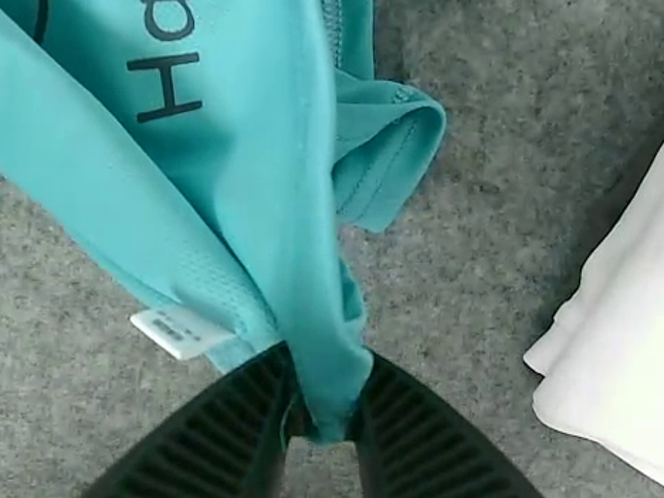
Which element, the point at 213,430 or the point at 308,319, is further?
the point at 308,319

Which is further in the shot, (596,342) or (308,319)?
(596,342)

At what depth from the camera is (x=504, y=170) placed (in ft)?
0.755

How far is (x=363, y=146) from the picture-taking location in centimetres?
20.1

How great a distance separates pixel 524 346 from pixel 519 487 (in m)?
0.164

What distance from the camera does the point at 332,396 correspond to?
0.391ft

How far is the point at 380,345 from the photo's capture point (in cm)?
24.4

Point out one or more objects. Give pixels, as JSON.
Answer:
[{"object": "teal shirt", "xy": [260, 220]}]

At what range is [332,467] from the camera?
10.04 inches

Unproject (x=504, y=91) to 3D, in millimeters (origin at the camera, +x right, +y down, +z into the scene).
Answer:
(61, -56, 224)

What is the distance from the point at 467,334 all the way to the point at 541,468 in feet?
0.221

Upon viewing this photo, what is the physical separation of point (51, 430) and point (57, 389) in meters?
0.017

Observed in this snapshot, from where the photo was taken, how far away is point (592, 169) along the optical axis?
9.06 inches

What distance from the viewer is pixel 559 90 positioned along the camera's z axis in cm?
22.4

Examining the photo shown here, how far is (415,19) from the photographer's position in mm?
218

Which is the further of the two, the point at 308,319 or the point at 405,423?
the point at 308,319

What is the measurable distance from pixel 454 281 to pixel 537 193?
0.045 meters

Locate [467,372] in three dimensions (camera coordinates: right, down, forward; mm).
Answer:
(53, 48, 247)
